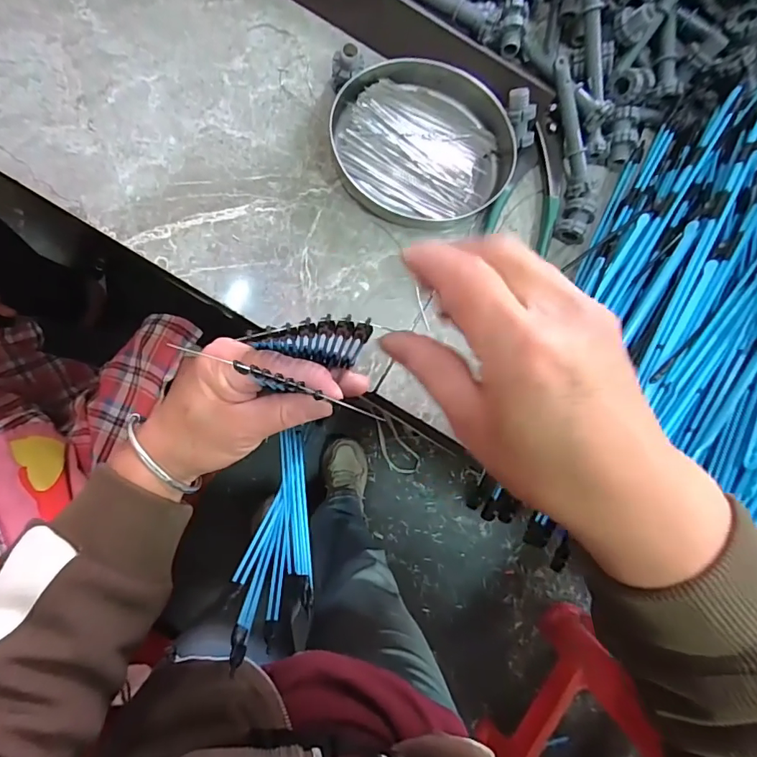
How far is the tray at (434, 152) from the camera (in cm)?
35.8
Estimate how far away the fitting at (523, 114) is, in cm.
35.0
